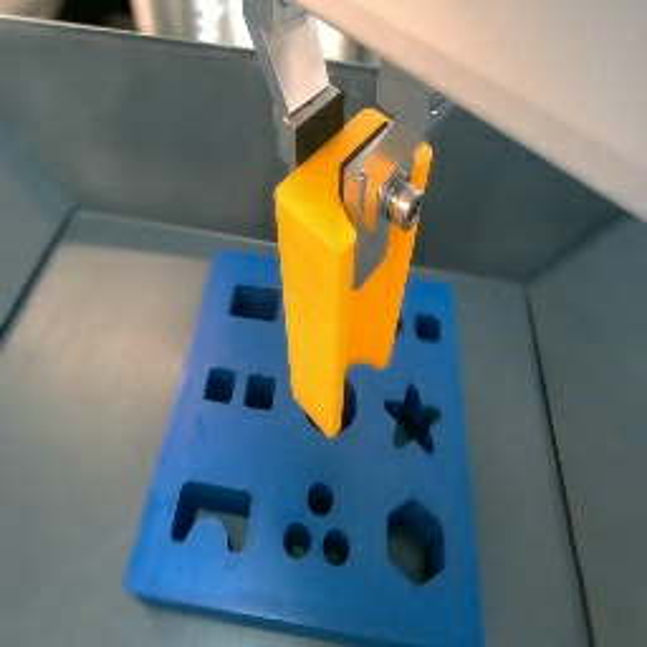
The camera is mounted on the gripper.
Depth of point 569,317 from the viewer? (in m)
Around 0.374 m.
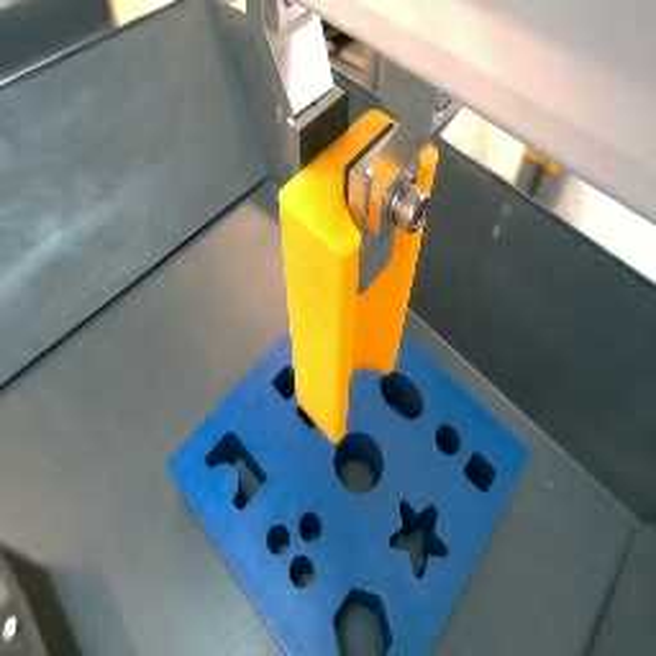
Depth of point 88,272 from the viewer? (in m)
Around 0.478 m.
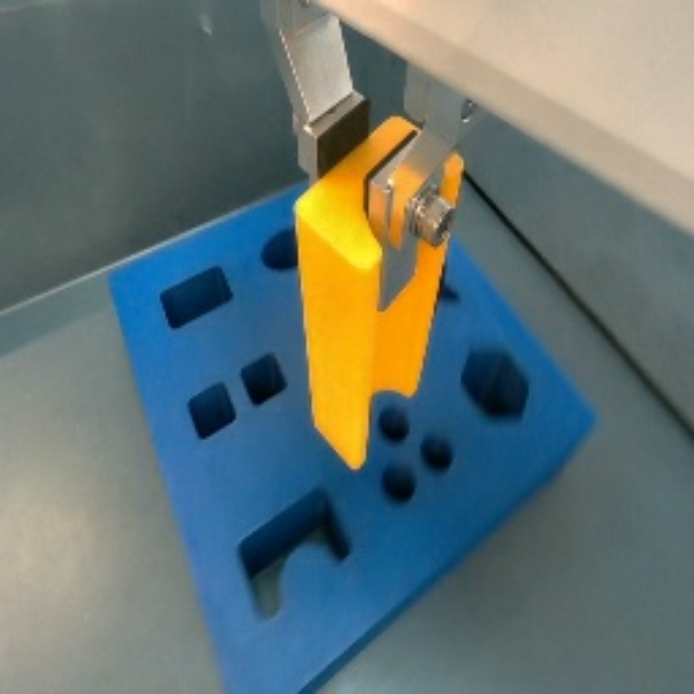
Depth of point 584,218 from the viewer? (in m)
Around 0.343 m.
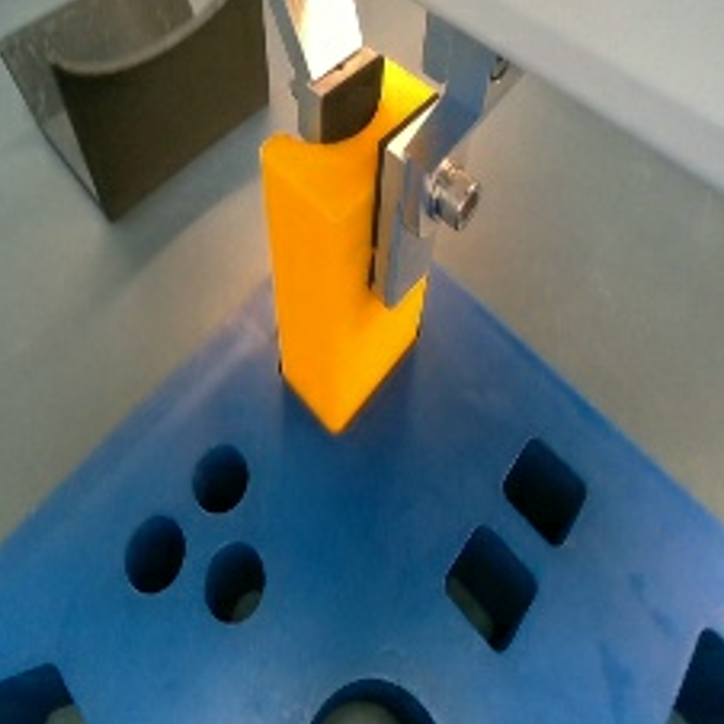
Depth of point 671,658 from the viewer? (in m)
Around 0.154 m.
